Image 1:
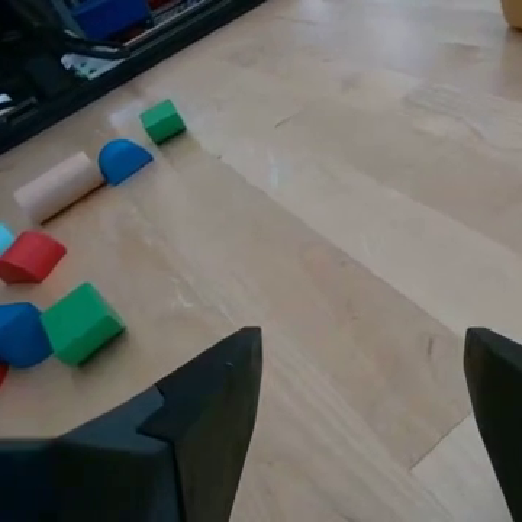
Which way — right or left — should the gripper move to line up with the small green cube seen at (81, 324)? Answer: left
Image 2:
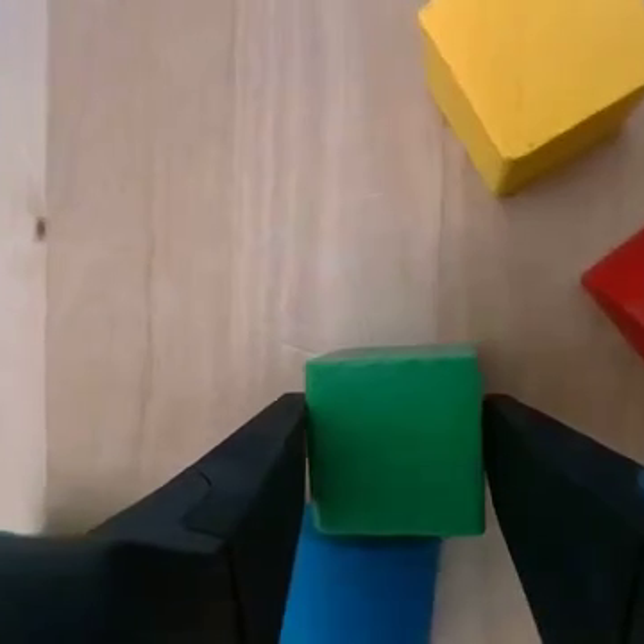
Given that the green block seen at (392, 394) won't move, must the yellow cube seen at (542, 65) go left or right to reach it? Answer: left
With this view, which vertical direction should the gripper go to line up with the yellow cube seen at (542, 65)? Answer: up
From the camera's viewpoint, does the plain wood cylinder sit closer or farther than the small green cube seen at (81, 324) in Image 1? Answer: farther
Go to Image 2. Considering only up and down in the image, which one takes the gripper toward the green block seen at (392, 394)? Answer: up
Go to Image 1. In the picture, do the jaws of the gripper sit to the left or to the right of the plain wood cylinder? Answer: right
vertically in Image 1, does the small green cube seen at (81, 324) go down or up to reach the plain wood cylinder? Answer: up
